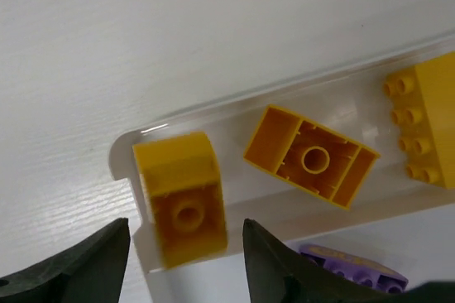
<question>How far does the upturned yellow brick at (310, 156) sit to either side of the jaws (centimeters)?</question>
<answer>6.3 cm to the right</answer>
<question>How much reach is still needed along the approach axis to get level with the blurred yellow brick at (177, 196) (centimeters)?</question>
<answer>1.6 cm</answer>
<question>find the forward offset of the studded yellow brick at (425, 121) from the fingertips along the gripper's pointing direction
(Unit: centimeters)</question>
<answer>4.6 cm</answer>
<question>Distance the end effector must still advance to draw level with the upturned yellow brick at (310, 156) (centimeters)?</question>
<answer>3.6 cm</answer>
<question>Left of the end effector or right of it, where's the studded yellow brick at (425, 121)?</question>
<answer>right</answer>
<question>How far from the tips of my gripper is the white tray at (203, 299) (centimeters)?</question>
<answer>9.1 cm</answer>
